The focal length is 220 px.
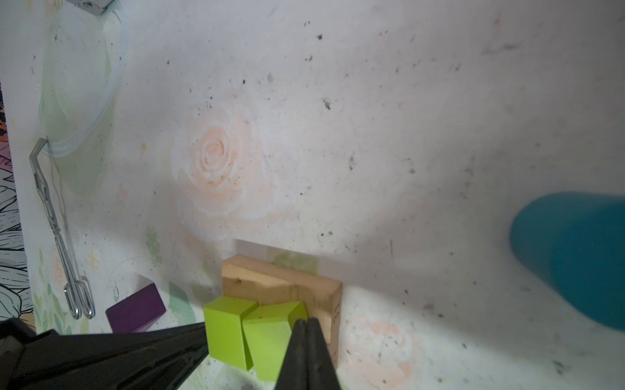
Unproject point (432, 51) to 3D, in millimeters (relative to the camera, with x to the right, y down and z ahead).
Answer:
(51, -58, 88)

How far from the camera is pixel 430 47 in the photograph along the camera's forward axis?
0.289ft

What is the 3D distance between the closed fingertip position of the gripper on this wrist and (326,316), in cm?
1.6

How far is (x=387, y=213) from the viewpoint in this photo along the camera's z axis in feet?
0.34

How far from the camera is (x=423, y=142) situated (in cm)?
9.2

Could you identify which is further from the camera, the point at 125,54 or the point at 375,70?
the point at 125,54

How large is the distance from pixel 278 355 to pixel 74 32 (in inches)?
13.90

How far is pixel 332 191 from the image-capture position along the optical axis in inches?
4.48

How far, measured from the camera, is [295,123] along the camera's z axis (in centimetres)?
12.0

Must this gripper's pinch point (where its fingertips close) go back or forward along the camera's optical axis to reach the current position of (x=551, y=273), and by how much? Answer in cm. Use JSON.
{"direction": "back", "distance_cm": 3.8}

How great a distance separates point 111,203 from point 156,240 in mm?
84

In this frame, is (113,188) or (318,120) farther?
(113,188)

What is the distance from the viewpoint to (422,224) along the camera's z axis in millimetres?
96

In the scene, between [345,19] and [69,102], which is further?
[69,102]

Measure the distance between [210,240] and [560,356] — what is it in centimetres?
18.5

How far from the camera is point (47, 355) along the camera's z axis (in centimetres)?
10.3

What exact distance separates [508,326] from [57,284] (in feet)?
1.77

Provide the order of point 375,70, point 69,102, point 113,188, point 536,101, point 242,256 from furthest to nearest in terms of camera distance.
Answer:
point 69,102
point 113,188
point 242,256
point 375,70
point 536,101

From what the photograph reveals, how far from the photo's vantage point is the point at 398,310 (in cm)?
10.4

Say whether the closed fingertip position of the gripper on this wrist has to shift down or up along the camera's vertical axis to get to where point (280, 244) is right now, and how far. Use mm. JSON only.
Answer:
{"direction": "up", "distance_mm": 29}

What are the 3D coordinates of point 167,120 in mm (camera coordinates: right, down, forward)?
(-109, -64, 172)

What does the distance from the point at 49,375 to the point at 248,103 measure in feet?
0.51

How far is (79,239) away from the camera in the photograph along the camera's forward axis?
0.28 m

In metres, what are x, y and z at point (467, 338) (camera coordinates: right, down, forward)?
(0.068, 0.052, 0.092)

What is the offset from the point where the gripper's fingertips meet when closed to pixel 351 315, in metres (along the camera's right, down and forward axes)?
(0.025, 0.003, 0.021)

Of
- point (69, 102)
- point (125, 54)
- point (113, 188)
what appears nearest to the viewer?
point (125, 54)

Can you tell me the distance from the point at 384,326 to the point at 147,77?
238 millimetres
